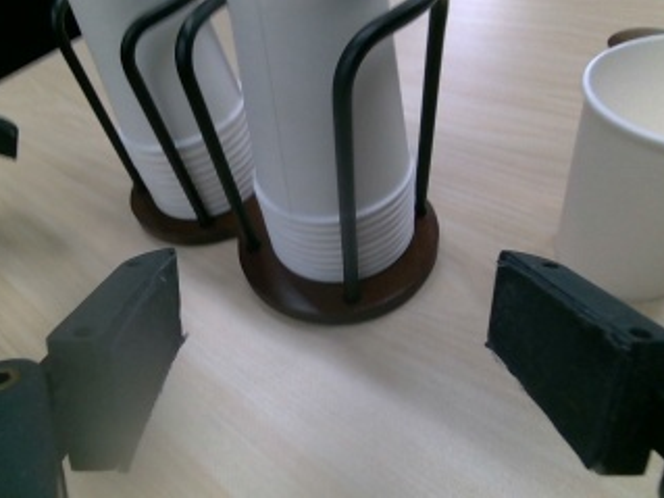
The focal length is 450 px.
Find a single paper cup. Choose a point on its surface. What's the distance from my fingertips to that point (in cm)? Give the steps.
Where the fingertips would meet: at (330, 273), depth ≈ 11.2 cm
Single paper cup: at (656, 155), depth ≈ 14.5 cm
Forward = object depth − fingertip depth = 14.5 − 11.2 = 3.3 cm
Right of the fingertips ≈ 10.8 cm
Down from the fingertips ≈ -3.6 cm
Total distance = √(forward² + right² + down²) = √(3.3² + 10.8² + (-3.6)²) = 11.9 cm
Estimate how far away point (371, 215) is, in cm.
19.5
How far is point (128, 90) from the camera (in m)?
0.216
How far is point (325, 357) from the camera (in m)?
0.210
